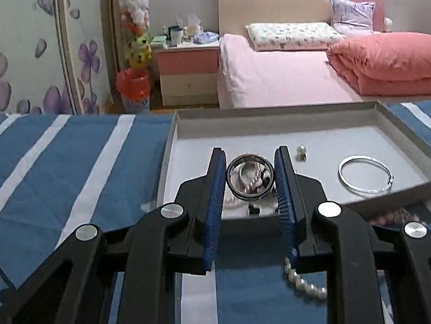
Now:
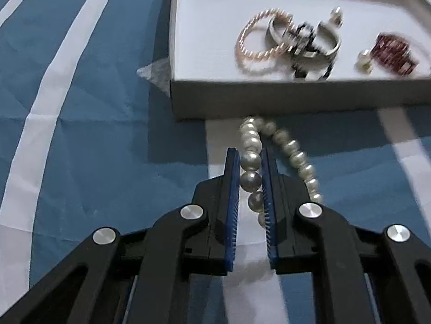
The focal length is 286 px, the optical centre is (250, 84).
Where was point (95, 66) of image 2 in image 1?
[111, 201]
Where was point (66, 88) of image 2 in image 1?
[91, 214]
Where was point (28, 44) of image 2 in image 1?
[61, 176]
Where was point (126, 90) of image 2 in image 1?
[132, 219]
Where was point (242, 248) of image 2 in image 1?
[197, 322]
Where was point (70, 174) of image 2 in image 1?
hidden
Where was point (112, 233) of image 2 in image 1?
on the gripper
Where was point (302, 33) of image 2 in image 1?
[265, 173]
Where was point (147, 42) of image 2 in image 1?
[148, 185]
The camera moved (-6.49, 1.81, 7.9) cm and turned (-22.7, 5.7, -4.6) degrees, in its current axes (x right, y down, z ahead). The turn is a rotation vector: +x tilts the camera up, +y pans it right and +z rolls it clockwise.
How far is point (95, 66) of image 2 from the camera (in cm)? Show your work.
Same point in image 1: (111, 201)
Lens distortion: too large to triangulate
Depth ≈ 20.1 cm
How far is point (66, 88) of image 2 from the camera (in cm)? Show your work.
Same point in image 1: (91, 214)
Lens distortion: too large to triangulate
Depth ≈ 18.1 cm
